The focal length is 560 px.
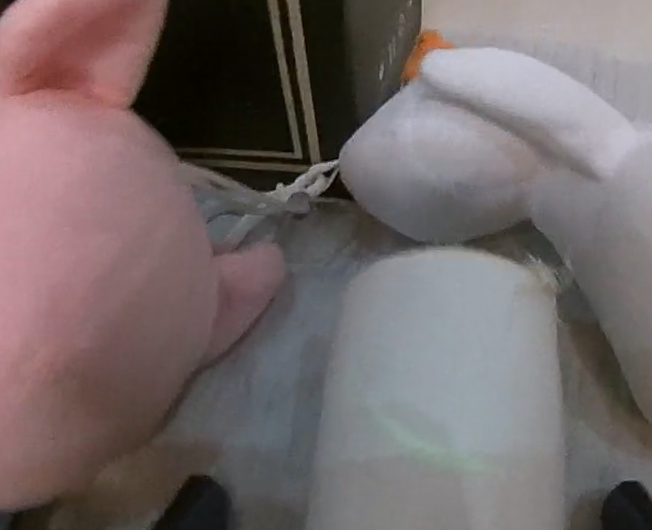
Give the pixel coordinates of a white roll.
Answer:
(437,512)

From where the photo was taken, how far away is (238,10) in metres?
0.110

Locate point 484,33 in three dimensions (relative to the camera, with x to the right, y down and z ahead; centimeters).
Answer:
(5.8, -9.2, 19.8)

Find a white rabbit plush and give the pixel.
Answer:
[602, 249]

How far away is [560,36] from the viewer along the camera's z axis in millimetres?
189

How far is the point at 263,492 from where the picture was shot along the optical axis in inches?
4.54

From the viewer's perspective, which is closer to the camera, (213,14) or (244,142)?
(213,14)

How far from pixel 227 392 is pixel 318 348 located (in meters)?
0.025

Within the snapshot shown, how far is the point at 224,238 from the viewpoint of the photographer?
14.8 centimetres

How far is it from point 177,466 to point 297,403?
0.106 ft

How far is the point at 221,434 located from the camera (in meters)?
0.124

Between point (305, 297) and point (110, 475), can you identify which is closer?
point (110, 475)

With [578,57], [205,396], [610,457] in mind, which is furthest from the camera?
[578,57]

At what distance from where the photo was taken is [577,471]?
108 millimetres

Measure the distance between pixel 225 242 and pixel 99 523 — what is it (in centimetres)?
7.8

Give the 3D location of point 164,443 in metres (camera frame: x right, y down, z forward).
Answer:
(-0.040, 0.041, 0.125)

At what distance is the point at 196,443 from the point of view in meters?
0.124

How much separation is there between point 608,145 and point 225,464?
109 millimetres

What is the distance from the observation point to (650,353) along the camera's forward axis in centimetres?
9.9
